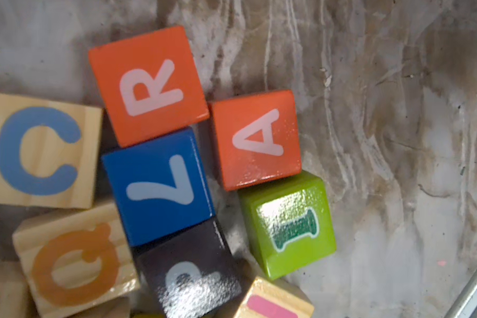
Which of the blue block near (x=157, y=172) or the dark block near (x=188, y=270) would a wiper moving upward from the image's bottom border reach sooner?
the dark block
A scanner reads this picture one horizontal line at a time, beginning with the bottom line. Which of the dark block near (x=188, y=270) or the blue block near (x=157, y=172) does it reach first?
the dark block
